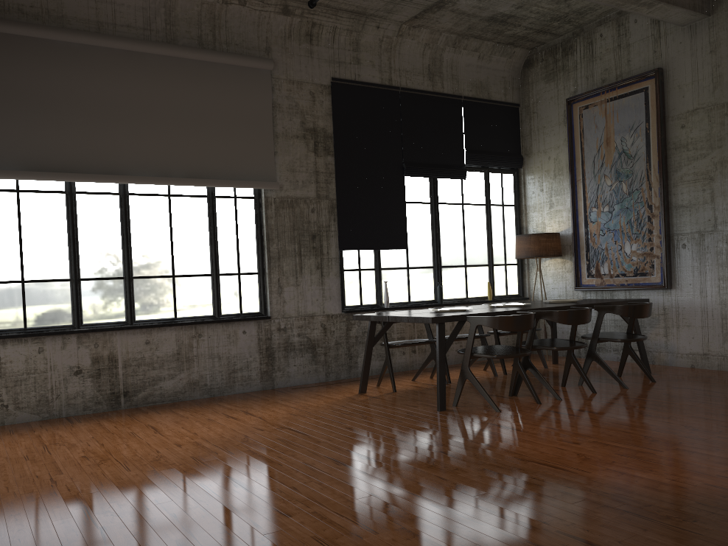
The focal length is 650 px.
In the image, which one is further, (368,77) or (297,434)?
(368,77)

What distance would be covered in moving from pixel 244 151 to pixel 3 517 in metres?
5.71

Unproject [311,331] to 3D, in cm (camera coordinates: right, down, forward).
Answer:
(-75, 84, 926)

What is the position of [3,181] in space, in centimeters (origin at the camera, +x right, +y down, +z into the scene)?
(-408, -103, 739)

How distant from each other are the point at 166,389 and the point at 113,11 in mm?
4675

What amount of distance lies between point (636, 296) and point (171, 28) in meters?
7.51

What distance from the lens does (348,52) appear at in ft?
32.1

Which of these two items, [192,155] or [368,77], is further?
[368,77]

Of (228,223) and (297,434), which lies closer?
(297,434)

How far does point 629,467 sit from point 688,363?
524 centimetres

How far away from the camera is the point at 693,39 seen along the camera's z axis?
895cm

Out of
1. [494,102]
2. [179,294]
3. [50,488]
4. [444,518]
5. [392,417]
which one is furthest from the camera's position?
[494,102]

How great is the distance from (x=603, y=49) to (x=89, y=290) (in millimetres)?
8208

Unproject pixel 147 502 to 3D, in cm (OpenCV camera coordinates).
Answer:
(-144, 153, 430)

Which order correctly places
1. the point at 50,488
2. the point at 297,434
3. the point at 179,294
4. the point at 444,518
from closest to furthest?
the point at 444,518
the point at 50,488
the point at 297,434
the point at 179,294

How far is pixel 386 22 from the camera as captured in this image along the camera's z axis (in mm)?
9860

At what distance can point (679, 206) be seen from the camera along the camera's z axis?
917 centimetres

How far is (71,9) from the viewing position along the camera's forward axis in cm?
776

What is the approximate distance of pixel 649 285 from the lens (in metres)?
9.49

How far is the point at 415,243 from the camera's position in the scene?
10419mm

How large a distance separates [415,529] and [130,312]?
552 centimetres

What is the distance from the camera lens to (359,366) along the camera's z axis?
966 centimetres

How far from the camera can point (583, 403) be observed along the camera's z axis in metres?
6.94
